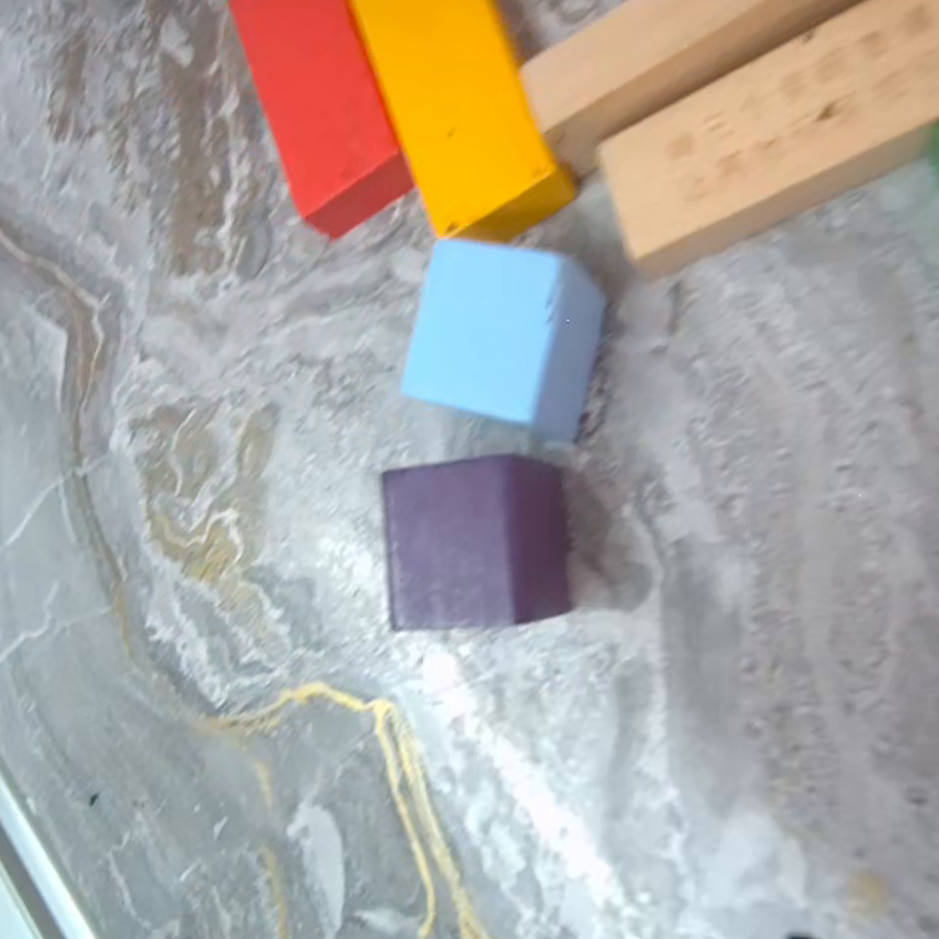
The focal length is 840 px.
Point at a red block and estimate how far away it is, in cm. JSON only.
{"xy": [294, 21], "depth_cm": 20.1}
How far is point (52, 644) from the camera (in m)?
0.25
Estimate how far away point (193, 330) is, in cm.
22.9
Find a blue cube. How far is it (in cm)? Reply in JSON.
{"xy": [510, 322], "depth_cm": 16.0}
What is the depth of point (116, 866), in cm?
23.3
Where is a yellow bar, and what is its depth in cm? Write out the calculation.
Pixel: (493, 182)
Edge pixels: (372, 64), (499, 12)
Span in the image = √((499 − 372)² + (64 − 12)²) = 137 px
Real span ≈ 3.0 cm
Depth = focal length × real span / span in the image = 840 × 3.0 / 137 = 18.4 cm
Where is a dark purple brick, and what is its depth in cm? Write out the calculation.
Pixel: (468, 514)
Edge pixels: (388, 547), (567, 535)
Span in the image = √((567 − 388)² + (547 − 535)²) = 179 px
Real span ≈ 3.7 cm
Depth = focal length × real span / span in the image = 840 × 3.7 / 179 = 17.4 cm
